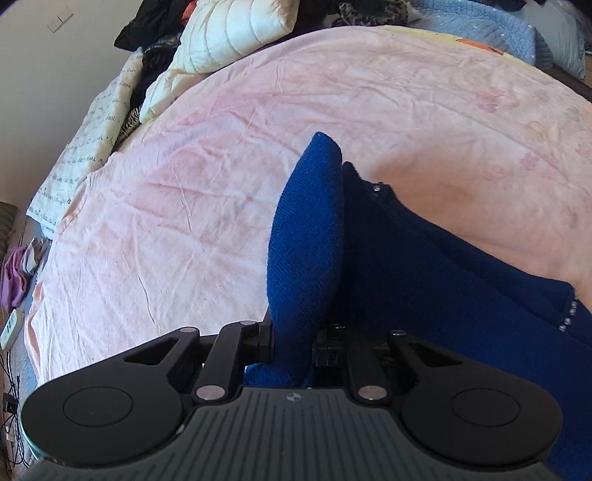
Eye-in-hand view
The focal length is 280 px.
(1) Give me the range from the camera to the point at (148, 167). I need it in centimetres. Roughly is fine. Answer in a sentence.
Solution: The depth of the point at (148, 167) is 40 centimetres.
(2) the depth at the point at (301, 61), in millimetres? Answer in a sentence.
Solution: Along the camera's viewing axis, the point at (301, 61) is 365 millimetres out.
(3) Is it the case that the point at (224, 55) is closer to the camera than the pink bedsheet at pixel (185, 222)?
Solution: no
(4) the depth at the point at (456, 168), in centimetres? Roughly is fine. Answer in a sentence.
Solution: The range from the camera to the point at (456, 168) is 21 centimetres.
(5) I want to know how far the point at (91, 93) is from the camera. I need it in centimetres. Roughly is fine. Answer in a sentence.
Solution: From the viewpoint of this photo, the point at (91, 93) is 124 centimetres away.
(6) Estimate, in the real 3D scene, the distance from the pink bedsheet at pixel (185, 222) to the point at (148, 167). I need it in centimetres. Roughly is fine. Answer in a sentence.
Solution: The straight-line distance between the pink bedsheet at pixel (185, 222) and the point at (148, 167) is 19 centimetres.
